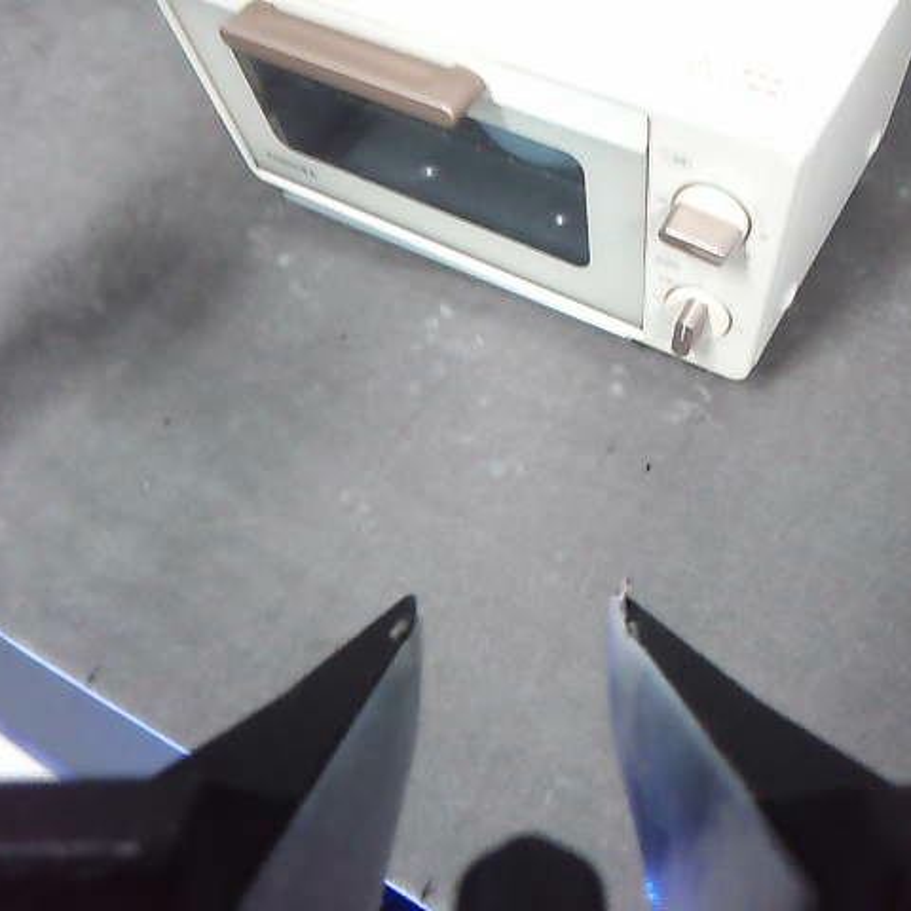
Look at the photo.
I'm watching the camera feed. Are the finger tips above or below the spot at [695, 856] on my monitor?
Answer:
Above
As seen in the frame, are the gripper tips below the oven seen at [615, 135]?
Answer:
Yes
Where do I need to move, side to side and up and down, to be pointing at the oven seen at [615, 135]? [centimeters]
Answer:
Right: 4.3 cm, up: 6.6 cm
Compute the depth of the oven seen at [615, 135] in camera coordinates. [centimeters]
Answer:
36.5 cm
